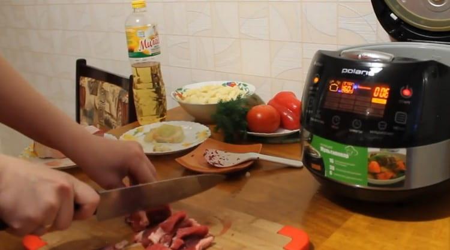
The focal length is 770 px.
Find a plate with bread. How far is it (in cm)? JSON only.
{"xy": [52, 153], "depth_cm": 184.8}
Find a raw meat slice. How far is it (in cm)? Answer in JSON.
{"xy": [149, 219], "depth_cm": 151.6}
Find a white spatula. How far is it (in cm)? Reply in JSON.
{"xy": [243, 157], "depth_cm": 170.2}
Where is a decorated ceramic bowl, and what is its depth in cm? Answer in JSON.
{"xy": [209, 97], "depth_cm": 201.3}
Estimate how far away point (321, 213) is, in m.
1.508
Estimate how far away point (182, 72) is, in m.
2.326
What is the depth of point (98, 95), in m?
2.400
